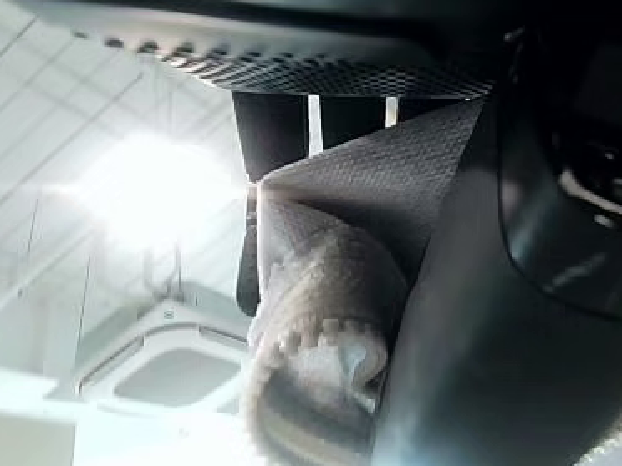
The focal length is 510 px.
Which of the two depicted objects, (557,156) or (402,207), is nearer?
(557,156)

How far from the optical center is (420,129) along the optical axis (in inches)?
3.53

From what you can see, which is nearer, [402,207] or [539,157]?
[539,157]

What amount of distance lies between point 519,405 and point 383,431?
29mm

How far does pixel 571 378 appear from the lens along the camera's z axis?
0.065 metres

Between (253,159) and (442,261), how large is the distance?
0.064 metres

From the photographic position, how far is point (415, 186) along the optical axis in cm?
8.9

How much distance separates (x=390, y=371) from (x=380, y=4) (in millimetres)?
60

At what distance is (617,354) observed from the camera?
0.198 ft

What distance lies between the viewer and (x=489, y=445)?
0.257ft

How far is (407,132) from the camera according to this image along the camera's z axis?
0.091 metres

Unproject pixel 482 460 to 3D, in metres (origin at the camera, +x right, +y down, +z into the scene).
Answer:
(0.027, 0.036, 0.081)

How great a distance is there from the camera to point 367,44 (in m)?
0.065

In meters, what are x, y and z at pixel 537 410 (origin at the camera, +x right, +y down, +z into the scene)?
(0.032, 0.026, 0.071)

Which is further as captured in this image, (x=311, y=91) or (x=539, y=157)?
(x=311, y=91)

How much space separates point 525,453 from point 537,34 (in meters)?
0.062

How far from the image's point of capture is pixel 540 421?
72 millimetres

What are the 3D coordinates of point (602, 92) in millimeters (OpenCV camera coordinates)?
(34, -17, 54)

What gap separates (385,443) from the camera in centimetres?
9.3
